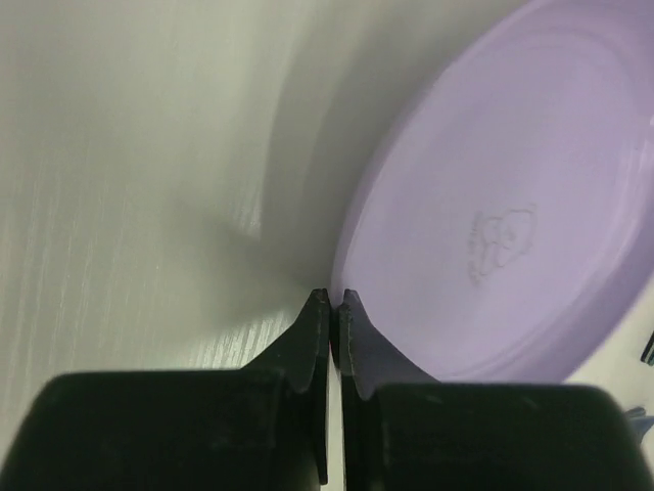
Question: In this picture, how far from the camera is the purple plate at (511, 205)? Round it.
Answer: 7 inches.

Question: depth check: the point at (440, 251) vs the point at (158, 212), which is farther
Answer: The point at (440, 251).

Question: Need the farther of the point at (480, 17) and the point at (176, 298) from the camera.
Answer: The point at (480, 17).

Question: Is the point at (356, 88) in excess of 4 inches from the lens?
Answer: Yes.

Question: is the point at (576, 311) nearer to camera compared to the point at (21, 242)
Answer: No.

